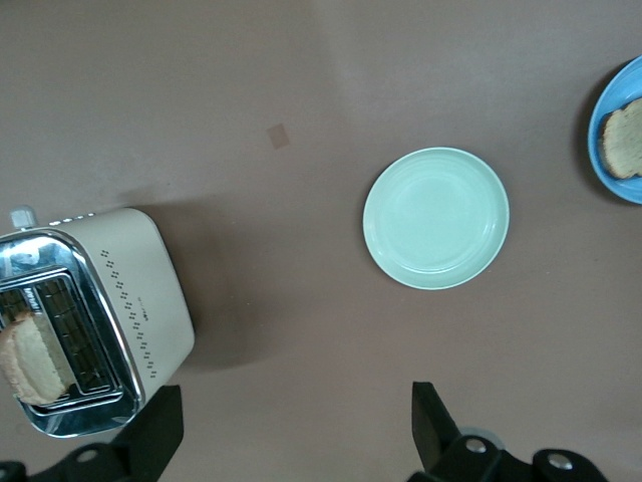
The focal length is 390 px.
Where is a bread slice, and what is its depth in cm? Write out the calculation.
Location: (34, 366)
Edge pixels: (13, 323), (53, 401)
Span in pixels = √((53 − 13)² + (401 − 323)²) = 88 px
Physical span ≈ 9.5 cm
Depth = focal length × physical span / span in pixels = 390 × 9.5 / 88 = 42.1 cm
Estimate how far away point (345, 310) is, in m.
0.598
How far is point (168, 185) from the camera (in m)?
0.568
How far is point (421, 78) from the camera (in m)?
0.515
